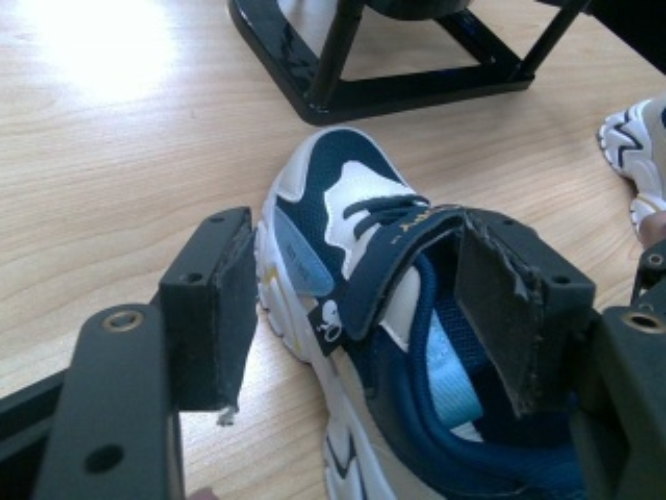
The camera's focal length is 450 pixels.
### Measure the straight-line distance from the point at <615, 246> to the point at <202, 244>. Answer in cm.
35.3 cm

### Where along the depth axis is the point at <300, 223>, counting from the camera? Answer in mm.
208 mm

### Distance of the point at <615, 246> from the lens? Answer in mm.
347 mm

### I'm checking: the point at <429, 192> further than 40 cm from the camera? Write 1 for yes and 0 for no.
0

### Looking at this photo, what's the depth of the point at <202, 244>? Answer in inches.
3.6 in

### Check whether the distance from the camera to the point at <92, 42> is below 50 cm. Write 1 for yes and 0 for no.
1

